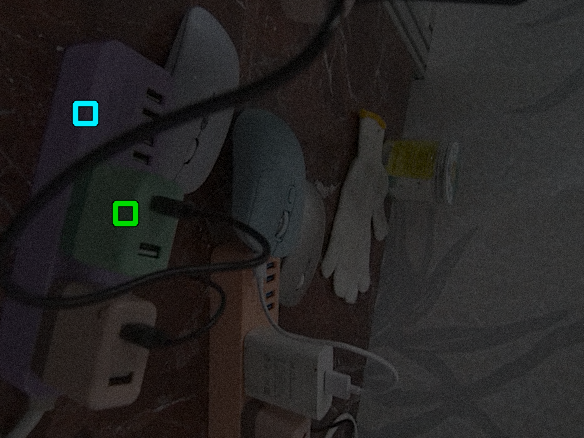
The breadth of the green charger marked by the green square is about 2.0 in.
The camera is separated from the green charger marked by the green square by 6.9 in.
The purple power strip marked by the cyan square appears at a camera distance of 8.0 in.
